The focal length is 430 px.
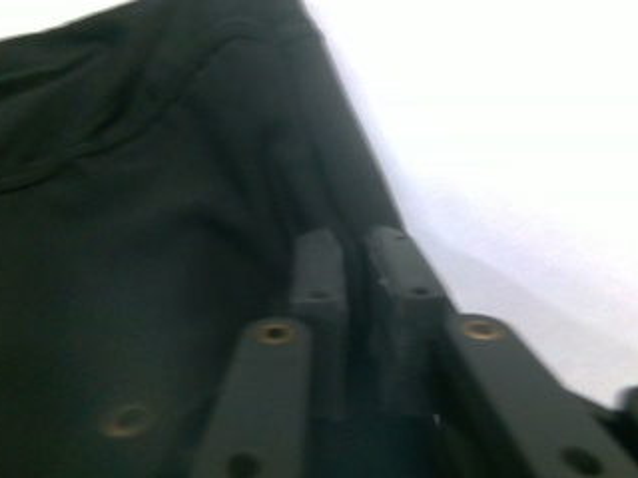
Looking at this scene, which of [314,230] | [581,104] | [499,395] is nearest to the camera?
[499,395]

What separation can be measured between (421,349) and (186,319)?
0.230 ft

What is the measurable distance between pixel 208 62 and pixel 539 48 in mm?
123

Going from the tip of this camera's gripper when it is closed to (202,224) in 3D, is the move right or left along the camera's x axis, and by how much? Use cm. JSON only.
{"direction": "left", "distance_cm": 4.4}

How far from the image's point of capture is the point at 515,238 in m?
0.12

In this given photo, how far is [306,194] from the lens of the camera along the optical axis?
12.3 cm

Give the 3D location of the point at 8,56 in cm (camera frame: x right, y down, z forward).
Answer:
(-13.0, -7.6, 17.8)

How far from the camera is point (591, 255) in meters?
0.12

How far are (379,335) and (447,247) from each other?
49 millimetres

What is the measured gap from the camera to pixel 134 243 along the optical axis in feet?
0.45

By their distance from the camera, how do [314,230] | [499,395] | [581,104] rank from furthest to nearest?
[581,104] > [314,230] > [499,395]

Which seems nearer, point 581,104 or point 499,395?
point 499,395

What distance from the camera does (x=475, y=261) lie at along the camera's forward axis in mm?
123

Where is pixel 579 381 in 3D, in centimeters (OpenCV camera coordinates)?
(6.4, 3.5, 10.7)

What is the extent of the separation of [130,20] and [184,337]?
136 millimetres

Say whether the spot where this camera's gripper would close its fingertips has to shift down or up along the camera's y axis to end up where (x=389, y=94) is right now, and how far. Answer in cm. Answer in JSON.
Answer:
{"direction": "up", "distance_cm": 5.8}

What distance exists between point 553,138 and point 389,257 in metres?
0.09

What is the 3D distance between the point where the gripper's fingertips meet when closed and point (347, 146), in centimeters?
3.6

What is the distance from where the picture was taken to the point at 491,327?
71mm

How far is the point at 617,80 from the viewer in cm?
14.8

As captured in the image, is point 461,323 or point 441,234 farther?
point 441,234

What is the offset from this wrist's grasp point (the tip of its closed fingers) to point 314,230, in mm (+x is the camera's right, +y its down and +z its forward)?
(-8, -9, 1)

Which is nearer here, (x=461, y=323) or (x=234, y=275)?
(x=461, y=323)

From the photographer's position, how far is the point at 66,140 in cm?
16.5

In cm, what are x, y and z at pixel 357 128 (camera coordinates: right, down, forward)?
(1.2, -3.4, 13.3)

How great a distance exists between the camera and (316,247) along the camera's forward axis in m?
0.10
